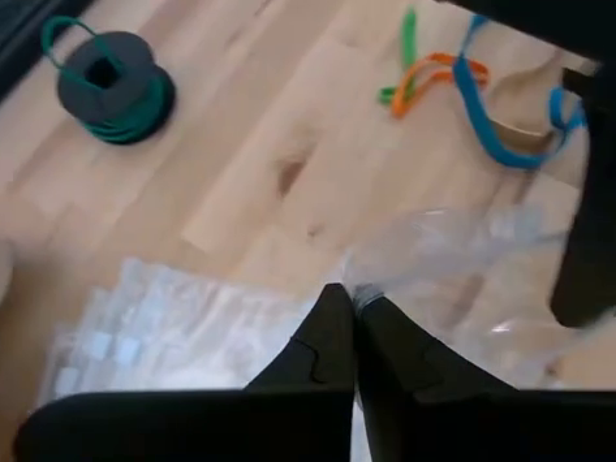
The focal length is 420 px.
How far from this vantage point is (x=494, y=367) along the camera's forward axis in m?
0.226

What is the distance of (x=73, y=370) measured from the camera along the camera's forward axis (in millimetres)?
242

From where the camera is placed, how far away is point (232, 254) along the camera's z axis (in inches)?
10.25

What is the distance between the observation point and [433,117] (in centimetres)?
27.9

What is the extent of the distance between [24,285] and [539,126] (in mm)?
344

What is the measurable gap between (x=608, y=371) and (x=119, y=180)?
31.5 centimetres

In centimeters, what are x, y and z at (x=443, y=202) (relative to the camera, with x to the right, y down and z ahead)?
(8.4, -1.8, 26.0)

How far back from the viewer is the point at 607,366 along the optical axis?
0.223 meters

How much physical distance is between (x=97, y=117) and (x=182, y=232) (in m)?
0.088

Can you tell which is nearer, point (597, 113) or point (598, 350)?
point (597, 113)

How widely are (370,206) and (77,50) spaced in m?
0.216

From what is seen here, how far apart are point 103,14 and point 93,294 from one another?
22.5cm

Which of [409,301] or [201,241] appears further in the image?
[201,241]

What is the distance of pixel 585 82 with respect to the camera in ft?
0.355

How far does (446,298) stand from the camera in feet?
0.731

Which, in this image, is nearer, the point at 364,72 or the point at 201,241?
the point at 201,241

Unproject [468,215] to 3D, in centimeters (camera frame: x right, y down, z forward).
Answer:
(9.7, -0.9, 25.4)

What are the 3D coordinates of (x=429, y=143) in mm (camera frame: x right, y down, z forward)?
(79, -57, 273)

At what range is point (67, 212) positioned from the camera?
0.280m

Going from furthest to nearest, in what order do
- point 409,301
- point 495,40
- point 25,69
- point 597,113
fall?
1. point 25,69
2. point 495,40
3. point 409,301
4. point 597,113

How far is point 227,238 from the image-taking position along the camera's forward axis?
26.4 cm

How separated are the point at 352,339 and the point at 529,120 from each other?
0.254 meters

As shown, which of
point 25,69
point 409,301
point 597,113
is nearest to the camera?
point 597,113
